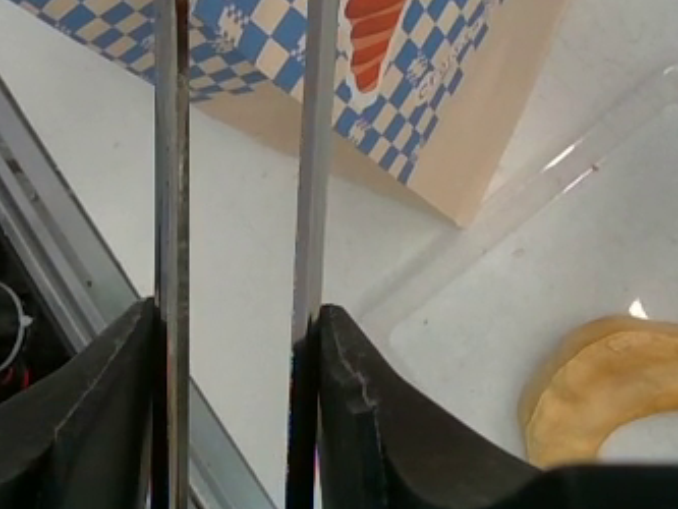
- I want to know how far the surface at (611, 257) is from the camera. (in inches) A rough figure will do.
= 17
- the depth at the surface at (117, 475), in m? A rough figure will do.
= 0.09
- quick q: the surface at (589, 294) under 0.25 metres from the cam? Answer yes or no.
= no
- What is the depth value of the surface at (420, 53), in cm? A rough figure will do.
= 33
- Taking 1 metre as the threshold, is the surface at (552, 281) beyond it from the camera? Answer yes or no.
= no
